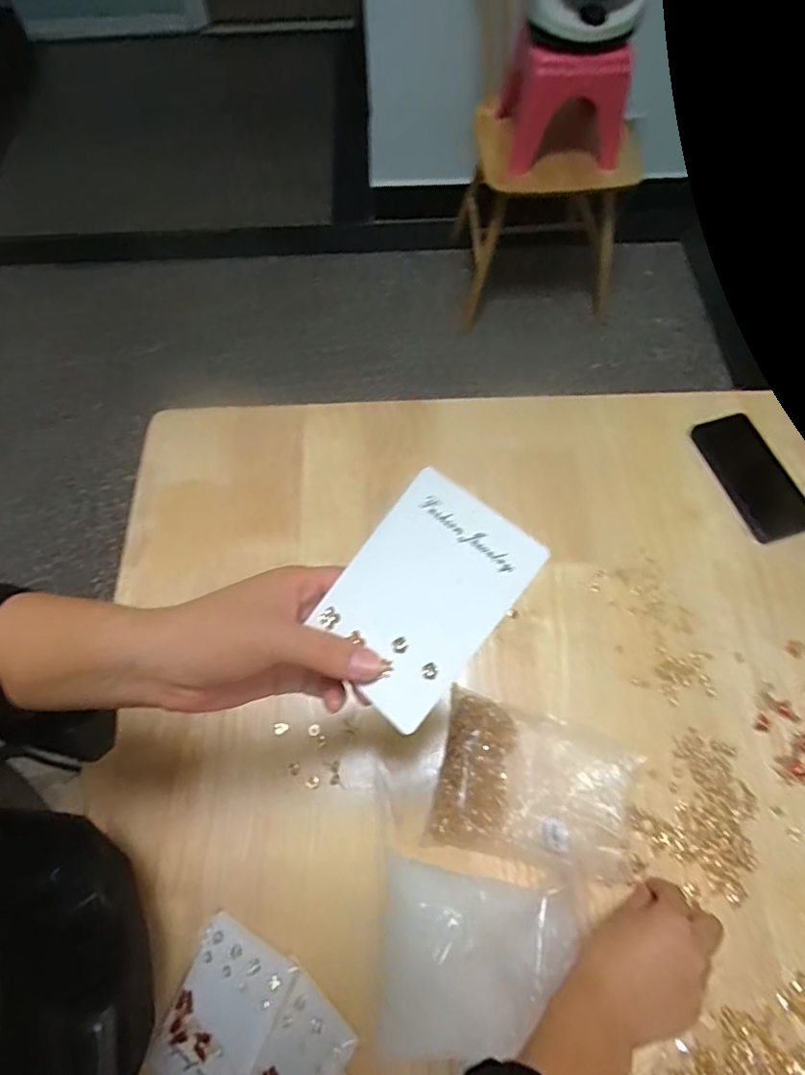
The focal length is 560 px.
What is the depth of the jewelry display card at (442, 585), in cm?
27.1
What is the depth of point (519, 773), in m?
0.470
